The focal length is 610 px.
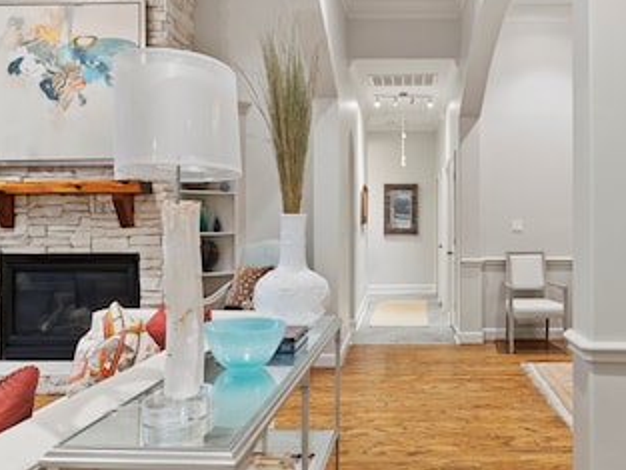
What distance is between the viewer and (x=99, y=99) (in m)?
5.40

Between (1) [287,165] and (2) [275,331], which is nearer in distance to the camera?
(2) [275,331]

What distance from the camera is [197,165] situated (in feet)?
4.98

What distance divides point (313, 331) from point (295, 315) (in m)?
0.17

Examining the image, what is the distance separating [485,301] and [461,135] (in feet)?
5.83

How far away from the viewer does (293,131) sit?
93.7 inches

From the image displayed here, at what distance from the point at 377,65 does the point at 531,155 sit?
74.4 inches

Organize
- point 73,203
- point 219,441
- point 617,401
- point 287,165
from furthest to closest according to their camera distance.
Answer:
point 73,203, point 287,165, point 617,401, point 219,441

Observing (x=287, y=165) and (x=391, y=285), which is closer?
(x=287, y=165)

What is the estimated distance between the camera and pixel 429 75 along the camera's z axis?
6863 millimetres

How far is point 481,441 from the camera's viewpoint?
3.39 meters

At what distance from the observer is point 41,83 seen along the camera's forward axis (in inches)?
215

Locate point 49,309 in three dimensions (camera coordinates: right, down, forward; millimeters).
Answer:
(-2187, 638, 5587)

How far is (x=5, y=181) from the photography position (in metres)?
5.30

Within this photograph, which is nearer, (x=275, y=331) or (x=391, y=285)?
(x=275, y=331)

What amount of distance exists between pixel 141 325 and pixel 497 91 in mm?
5017

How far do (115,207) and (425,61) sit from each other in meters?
3.26

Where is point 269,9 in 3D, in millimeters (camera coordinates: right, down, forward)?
(-359, -2033, 5752)

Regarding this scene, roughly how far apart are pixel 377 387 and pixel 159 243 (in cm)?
220

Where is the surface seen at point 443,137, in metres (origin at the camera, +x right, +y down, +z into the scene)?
(2.00, -1.48, 9.16)

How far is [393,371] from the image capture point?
519 centimetres

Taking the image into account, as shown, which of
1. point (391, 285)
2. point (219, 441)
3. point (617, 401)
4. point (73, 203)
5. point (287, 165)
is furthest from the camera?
point (391, 285)

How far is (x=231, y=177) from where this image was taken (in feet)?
5.63
